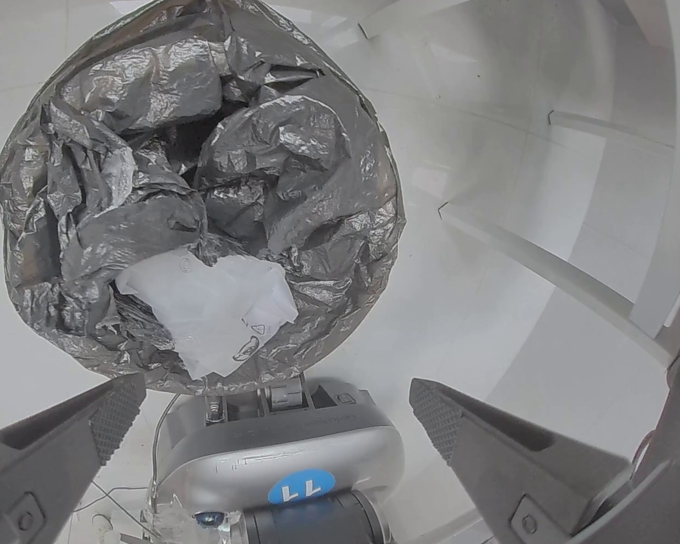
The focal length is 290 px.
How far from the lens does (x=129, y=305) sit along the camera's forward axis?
0.428 feet

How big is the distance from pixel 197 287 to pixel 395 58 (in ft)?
1.36

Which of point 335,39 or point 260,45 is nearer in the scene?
point 260,45

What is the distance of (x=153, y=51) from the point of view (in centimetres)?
8.2

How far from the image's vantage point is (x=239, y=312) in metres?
0.17

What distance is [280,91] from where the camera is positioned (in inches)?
4.27

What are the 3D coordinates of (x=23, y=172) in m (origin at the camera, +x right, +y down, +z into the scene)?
(-0.147, -0.045, 0.076)

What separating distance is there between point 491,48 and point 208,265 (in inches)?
22.83

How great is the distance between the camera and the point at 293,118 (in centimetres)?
11.2

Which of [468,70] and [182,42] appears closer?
[182,42]

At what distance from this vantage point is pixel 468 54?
1.282 feet

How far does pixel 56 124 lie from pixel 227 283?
0.396 ft

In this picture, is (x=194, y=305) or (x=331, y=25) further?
(x=331, y=25)

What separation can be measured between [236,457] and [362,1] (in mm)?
637

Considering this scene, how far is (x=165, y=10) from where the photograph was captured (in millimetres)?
88

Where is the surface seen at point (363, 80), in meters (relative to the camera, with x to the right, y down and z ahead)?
(0.045, -0.265, 0.354)

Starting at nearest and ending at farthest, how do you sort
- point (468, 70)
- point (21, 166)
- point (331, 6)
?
1. point (21, 166)
2. point (331, 6)
3. point (468, 70)

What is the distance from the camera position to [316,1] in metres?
0.27

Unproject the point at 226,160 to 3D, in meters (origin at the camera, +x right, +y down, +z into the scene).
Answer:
(-0.053, -0.054, 0.122)

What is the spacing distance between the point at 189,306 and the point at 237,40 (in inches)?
5.39

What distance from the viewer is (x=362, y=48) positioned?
1.076 ft

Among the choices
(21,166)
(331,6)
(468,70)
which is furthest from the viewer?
(468,70)

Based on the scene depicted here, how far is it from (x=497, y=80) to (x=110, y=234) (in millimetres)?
619
